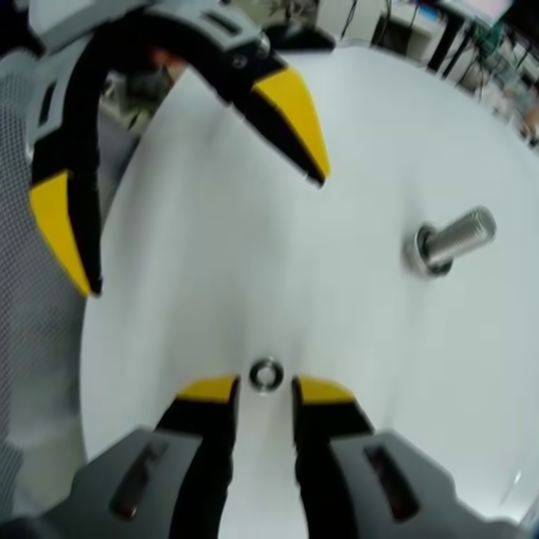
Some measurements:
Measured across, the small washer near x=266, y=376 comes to 0.8 inches.
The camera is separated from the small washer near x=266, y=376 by 4.9 inches.
